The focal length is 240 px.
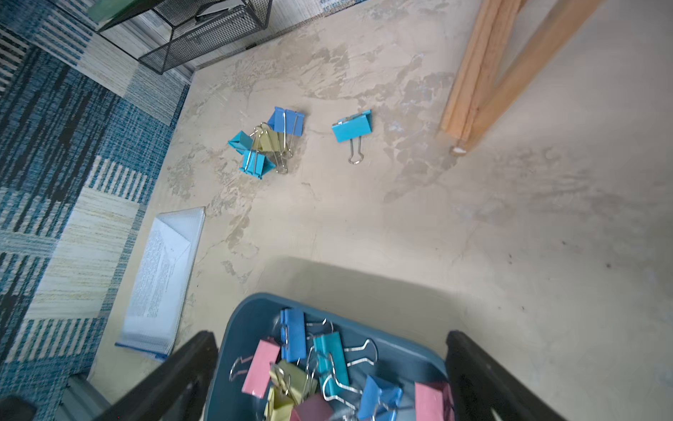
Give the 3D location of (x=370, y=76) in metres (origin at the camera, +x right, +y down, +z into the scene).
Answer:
(0.051, -0.189, 0.365)

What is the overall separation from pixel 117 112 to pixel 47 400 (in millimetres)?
584

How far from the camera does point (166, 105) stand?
2.108 feet

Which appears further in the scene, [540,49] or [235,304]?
[235,304]

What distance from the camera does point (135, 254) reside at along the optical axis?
20.45 inches

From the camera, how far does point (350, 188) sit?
1.067 feet

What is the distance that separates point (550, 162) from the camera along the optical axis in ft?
0.775

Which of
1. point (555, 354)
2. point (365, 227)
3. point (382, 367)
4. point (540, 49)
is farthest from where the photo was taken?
point (365, 227)

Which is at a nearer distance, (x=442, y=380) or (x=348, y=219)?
(x=442, y=380)

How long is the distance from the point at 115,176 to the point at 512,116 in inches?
30.19

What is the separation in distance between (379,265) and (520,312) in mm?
131

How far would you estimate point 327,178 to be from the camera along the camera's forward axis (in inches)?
13.67

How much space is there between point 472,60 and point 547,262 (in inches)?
7.42

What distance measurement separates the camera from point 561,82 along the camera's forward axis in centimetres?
25.2

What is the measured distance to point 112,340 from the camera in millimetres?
466

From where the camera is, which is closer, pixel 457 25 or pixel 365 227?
pixel 365 227

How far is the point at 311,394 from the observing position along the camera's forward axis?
258 mm

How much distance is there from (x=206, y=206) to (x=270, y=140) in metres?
0.196

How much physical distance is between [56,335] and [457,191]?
0.784 metres

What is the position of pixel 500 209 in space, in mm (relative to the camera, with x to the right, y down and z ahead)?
(161, -1, 243)

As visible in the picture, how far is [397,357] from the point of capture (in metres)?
0.244

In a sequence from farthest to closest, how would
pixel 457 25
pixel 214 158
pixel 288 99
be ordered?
pixel 214 158, pixel 288 99, pixel 457 25

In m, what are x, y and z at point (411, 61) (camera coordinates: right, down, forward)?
(0.105, -0.195, 0.340)
